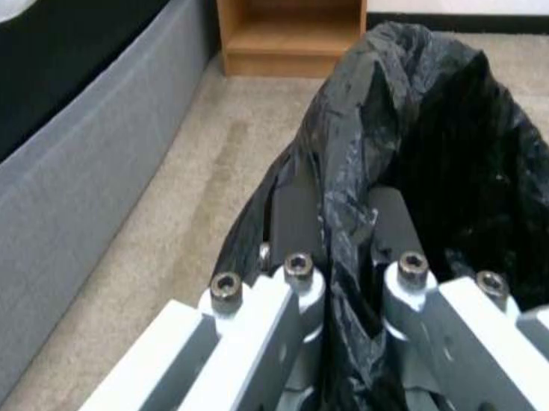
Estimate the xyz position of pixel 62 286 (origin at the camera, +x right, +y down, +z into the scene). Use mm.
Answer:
(-310, 89, 556)

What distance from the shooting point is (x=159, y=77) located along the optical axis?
2.581 feet

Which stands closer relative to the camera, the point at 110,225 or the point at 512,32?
the point at 110,225

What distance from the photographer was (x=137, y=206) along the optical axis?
28.21 inches

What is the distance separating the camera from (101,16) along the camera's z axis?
0.643 meters

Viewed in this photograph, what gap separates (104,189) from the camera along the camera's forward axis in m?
0.627

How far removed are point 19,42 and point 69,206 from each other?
0.179 meters

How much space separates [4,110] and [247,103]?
1.815 feet

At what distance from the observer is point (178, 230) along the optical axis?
66.7 centimetres

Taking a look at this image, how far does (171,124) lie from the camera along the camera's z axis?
840 millimetres

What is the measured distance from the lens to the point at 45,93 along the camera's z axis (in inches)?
21.44

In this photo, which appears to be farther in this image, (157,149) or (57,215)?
(157,149)

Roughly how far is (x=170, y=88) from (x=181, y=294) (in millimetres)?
412

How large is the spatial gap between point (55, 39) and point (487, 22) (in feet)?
3.974

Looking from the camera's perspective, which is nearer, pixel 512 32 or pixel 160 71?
pixel 160 71

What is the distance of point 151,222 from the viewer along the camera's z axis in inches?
26.92

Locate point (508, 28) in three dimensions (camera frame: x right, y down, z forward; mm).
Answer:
(777, -440, 1127)

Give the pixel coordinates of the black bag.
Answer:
(348, 226)
